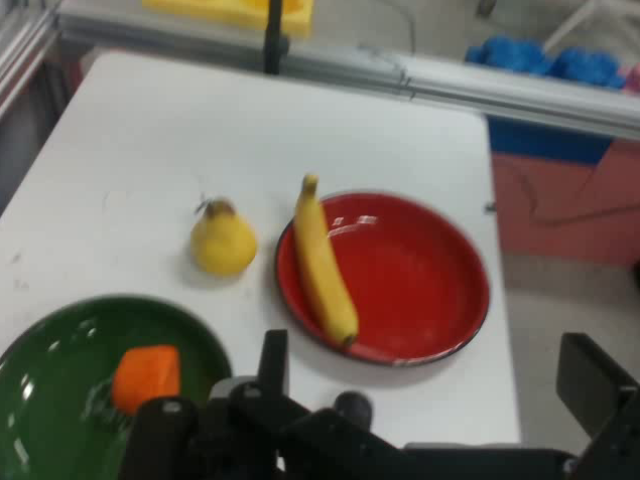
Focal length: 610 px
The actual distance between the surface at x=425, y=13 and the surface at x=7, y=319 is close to 249.2 cm.
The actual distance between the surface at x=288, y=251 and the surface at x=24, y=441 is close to 31.4 cm.
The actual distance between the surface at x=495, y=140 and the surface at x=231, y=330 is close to 98.1 cm.
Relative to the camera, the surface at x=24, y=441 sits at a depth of 54.9 cm.
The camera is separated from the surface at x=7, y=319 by 63.1 cm.
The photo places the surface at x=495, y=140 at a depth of 142.6 cm.
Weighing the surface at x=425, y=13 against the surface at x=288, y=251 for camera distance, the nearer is the surface at x=288, y=251.
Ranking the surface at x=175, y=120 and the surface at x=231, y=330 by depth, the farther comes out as the surface at x=175, y=120.
